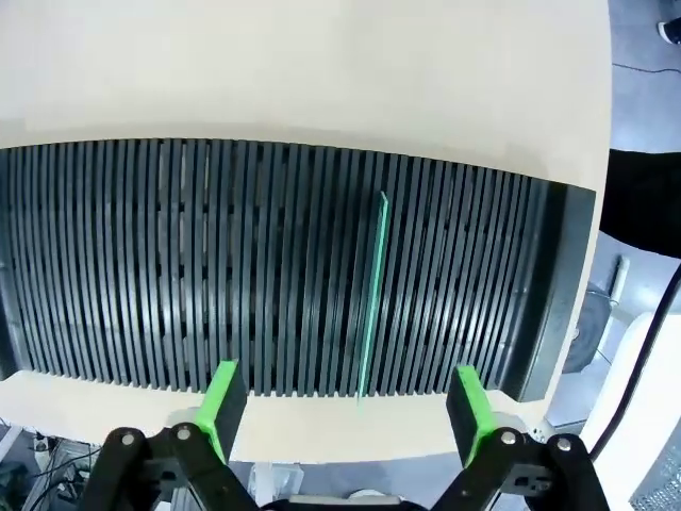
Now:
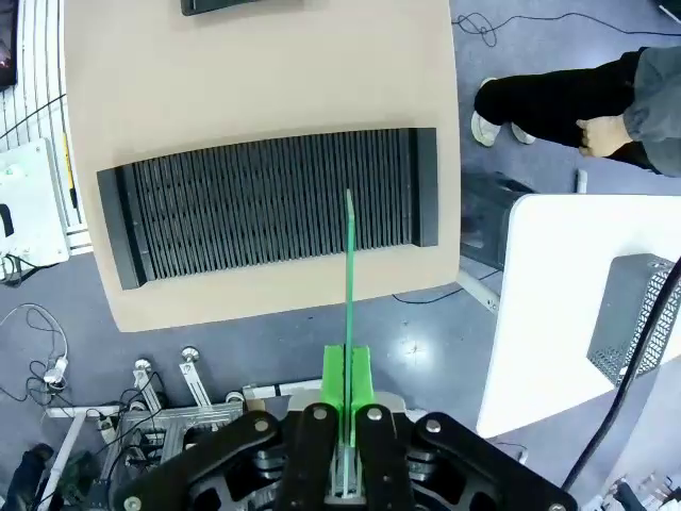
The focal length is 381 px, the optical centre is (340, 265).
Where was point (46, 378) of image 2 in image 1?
out of view
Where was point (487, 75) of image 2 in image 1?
hidden
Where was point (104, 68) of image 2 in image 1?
out of view
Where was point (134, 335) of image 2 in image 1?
hidden
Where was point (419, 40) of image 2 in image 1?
[571, 34]
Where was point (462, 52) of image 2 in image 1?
hidden
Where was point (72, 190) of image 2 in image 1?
out of view
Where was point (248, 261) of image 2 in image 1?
[193, 381]
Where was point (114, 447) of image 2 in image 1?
[42, 479]
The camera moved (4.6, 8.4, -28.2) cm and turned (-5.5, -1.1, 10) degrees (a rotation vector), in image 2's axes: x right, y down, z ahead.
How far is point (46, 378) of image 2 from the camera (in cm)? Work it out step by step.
Match in image 1: out of view, so can't triangulate
Depth by eye ≈ 141.3 cm
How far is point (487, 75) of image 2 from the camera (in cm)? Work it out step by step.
Match in image 1: hidden, so can't triangulate
Depth by eye ≈ 138.6 cm
